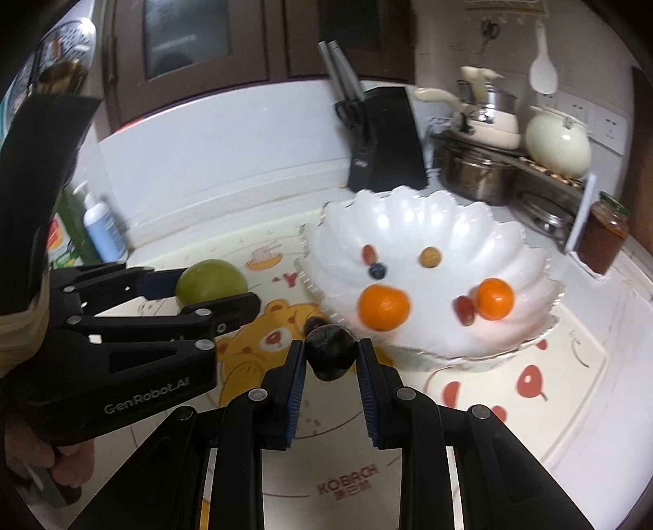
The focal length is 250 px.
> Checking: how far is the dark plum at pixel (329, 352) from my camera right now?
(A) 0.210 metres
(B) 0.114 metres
B
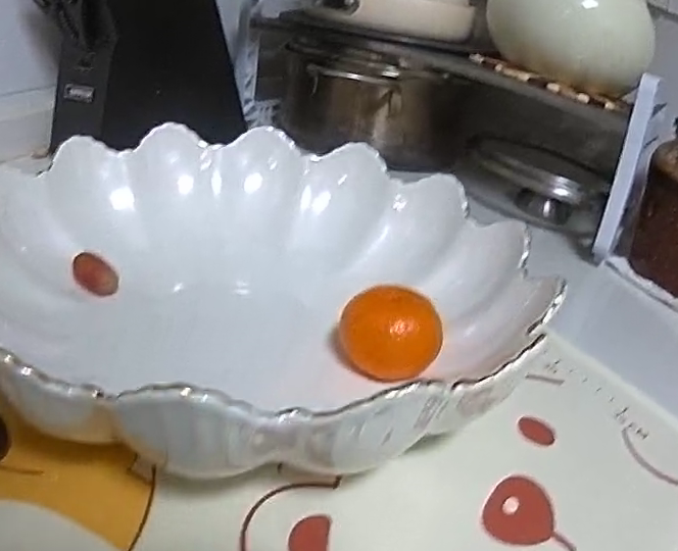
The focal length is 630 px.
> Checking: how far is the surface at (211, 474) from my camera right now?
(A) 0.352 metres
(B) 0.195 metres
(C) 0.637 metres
B
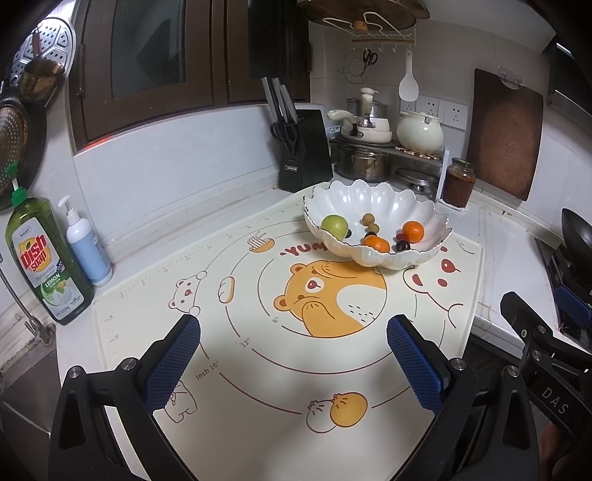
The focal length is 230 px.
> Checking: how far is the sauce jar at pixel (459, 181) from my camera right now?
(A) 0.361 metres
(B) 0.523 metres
B
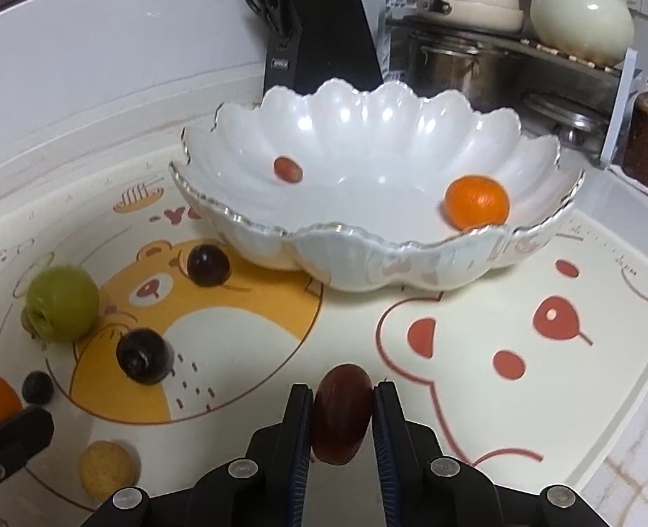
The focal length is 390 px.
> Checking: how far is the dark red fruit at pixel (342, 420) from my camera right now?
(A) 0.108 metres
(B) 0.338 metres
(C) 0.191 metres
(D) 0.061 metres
A
